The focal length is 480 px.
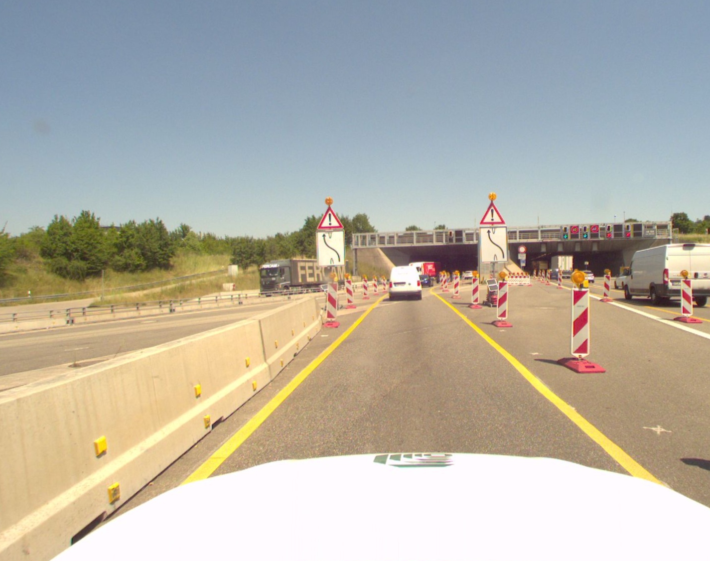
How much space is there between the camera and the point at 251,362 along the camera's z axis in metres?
6.55

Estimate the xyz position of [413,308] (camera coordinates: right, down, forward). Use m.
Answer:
(2.56, 1.16, 20.02)

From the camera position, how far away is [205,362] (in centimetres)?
510

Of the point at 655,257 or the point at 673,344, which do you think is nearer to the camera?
the point at 673,344

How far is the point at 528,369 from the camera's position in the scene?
7.35 m

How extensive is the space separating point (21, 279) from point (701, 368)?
62.6 meters

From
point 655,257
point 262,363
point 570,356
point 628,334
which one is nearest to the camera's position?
point 262,363

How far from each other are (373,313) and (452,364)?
10.2 metres

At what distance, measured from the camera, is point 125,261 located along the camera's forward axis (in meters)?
69.1

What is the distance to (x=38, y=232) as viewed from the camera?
64022mm

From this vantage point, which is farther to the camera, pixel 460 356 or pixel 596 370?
pixel 460 356

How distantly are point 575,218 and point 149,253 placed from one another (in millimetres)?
66649

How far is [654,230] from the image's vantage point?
71537 millimetres

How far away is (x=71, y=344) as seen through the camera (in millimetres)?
13987

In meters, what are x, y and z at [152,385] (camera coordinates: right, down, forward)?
(-1.57, 0.82, 4.06)

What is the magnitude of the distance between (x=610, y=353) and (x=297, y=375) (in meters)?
5.65

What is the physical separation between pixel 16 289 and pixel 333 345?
54512 millimetres

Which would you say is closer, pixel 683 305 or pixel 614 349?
pixel 614 349

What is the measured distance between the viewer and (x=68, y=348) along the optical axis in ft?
42.4

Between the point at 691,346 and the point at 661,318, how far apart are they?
633 centimetres

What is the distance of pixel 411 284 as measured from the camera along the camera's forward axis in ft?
80.8

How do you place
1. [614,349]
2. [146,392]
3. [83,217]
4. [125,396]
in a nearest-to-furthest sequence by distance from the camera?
[125,396], [146,392], [614,349], [83,217]

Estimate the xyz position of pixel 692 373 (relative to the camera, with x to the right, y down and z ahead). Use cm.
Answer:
(502, 137, 668)
